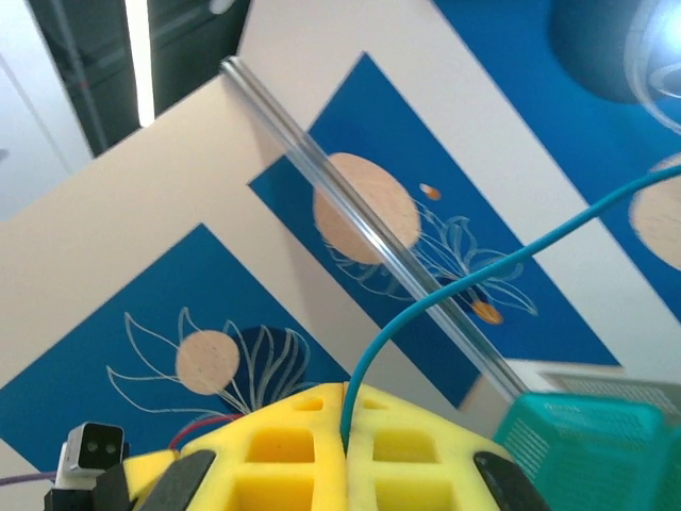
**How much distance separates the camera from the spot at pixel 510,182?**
0.55 metres

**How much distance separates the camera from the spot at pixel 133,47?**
2.39 metres

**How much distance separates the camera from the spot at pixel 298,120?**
0.78 metres

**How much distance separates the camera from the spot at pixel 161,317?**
0.68 metres

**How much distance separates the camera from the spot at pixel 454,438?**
0.07 metres

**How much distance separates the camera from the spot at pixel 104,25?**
2.46 metres

